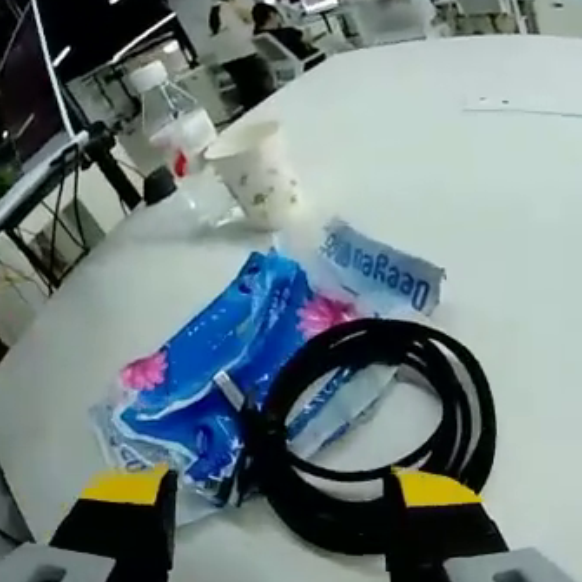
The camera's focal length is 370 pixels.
The paper cup seen at [245, 157] width? I need it in inches.
2.1in
In this picture, how far from the camera is the paper cup seen at [245, 157]? I need it in inches.
10.2in
